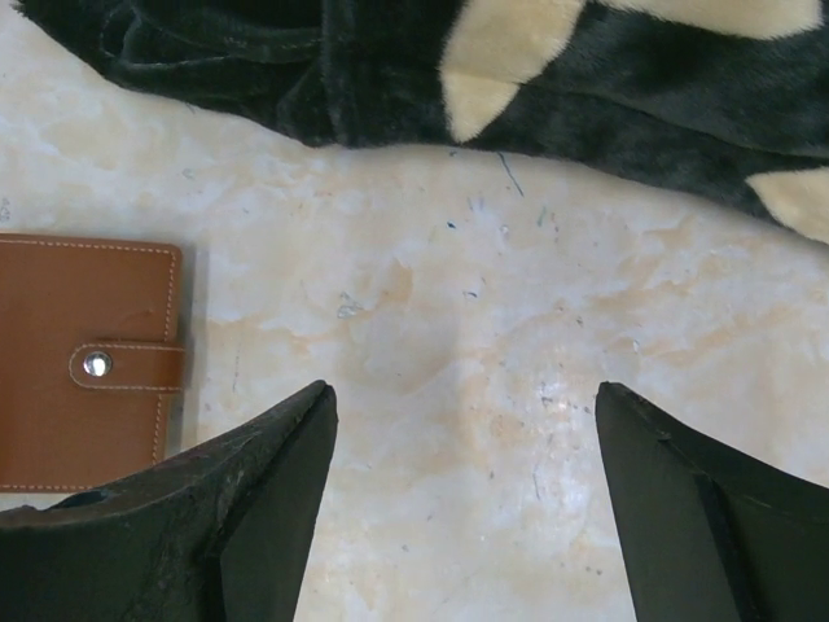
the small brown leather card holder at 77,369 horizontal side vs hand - left
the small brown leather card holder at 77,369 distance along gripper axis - 2 inches
